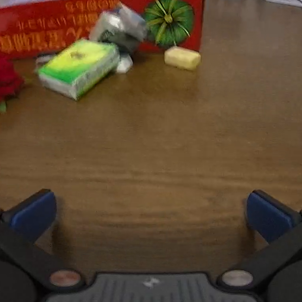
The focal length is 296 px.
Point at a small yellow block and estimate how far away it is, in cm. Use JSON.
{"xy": [182, 58], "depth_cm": 29.1}
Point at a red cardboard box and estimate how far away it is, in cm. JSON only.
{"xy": [33, 27], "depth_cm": 30.3}
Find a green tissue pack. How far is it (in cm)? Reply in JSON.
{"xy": [81, 67], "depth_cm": 25.7}
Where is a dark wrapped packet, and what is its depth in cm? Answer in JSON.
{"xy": [119, 27], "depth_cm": 25.1}
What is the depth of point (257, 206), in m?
0.117
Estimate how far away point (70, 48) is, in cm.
28.2
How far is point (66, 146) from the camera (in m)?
0.205
